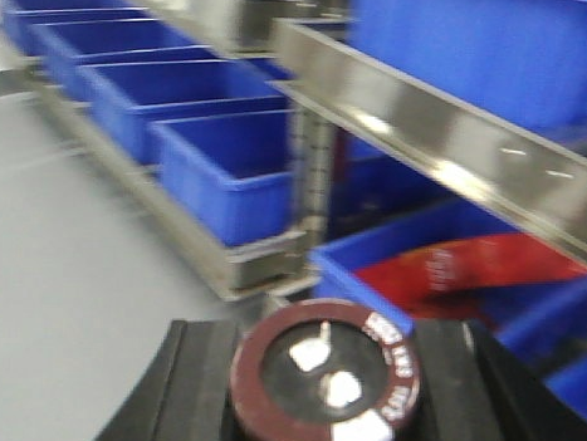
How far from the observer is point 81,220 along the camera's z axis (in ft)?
6.51

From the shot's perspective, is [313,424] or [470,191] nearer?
[313,424]

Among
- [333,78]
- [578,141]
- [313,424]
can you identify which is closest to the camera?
[313,424]

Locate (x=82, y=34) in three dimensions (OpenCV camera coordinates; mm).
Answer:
(-669, -593, 2008)

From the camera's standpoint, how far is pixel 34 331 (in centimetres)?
161.8

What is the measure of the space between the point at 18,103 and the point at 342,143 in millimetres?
1908

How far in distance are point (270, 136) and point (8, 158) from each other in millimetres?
1140

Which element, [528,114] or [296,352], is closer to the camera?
[296,352]

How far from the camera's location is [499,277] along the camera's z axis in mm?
1218

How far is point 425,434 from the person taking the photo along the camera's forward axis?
0.09 meters

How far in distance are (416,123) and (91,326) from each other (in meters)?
1.15

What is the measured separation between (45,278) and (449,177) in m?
1.35

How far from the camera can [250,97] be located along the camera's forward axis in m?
1.83

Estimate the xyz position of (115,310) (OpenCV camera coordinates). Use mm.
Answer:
(-464, 236, 1671)

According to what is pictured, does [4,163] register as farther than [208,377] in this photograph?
Yes

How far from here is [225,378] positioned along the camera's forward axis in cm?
10.2

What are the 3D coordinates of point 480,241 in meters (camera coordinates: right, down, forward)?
(0.369, 0.042, 1.217)

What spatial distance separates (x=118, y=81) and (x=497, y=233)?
1.08 meters

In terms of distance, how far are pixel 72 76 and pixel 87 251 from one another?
0.51m

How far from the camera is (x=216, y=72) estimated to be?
74.14 inches

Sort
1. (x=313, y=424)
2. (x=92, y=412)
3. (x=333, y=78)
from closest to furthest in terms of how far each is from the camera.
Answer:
(x=313, y=424) < (x=333, y=78) < (x=92, y=412)

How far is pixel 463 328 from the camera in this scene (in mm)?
116

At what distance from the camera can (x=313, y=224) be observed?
4.093ft
